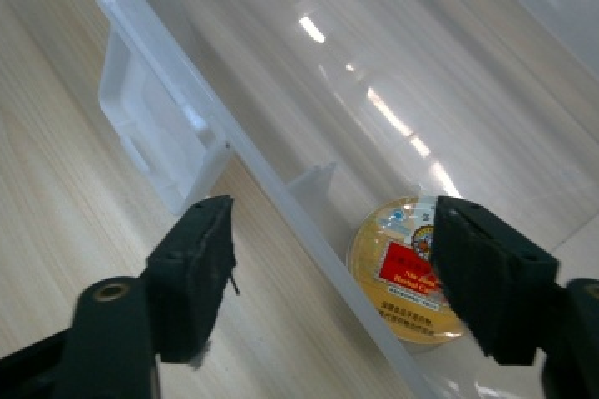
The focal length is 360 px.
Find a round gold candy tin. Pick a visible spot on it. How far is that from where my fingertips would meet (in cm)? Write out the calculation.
Where the fingertips would meet: pixel (329, 220), depth ≈ 11.2 cm
Round gold candy tin: pixel (390, 250), depth ≈ 17.2 cm
Ahead = object depth - fingertip depth = 17.2 - 11.2 = 6.0 cm
Right of the fingertips ≈ 3.4 cm
Down from the fingertips ≈ 1.8 cm
Total distance = √(ahead² + right² + down²) = √(6.0² + 3.4² + 1.8²) = 7.1 cm
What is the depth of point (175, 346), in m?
0.07
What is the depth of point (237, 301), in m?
0.19
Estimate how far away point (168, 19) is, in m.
0.23
